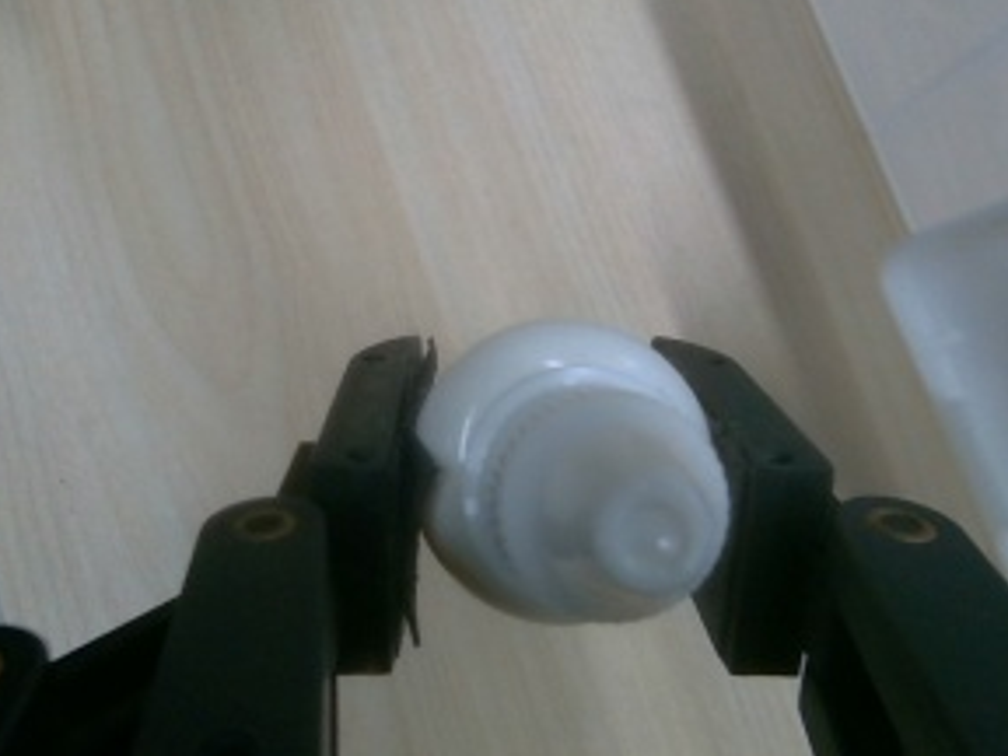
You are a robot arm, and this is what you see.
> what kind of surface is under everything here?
light wood-grain surface
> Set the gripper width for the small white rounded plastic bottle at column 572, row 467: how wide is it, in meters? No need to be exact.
0.03
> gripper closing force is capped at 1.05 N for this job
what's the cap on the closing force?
the closing force is capped at 1.05 N.
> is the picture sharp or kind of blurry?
kind of blurry
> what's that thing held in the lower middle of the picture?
a small white plastic bottle
